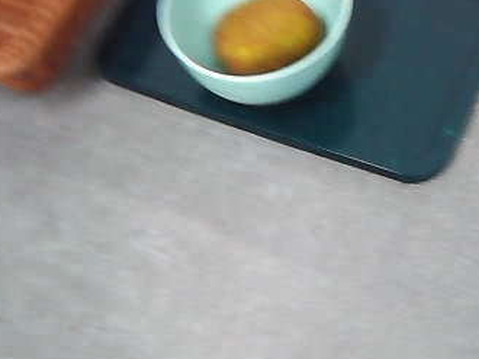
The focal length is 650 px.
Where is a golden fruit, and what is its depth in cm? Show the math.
Position in the image: (267, 34)
Opposite edges: (215, 57), (311, 9)
Size in pixels = √((311 - 215)² + (57 - 9)²) = 107 px
Physical size ≈ 6.8 cm
Depth = focal length × physical size / size in pixels = 650 × 6.8 / 107 = 41.3 cm
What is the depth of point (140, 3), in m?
0.497
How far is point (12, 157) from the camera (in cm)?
46.5
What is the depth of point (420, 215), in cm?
40.6
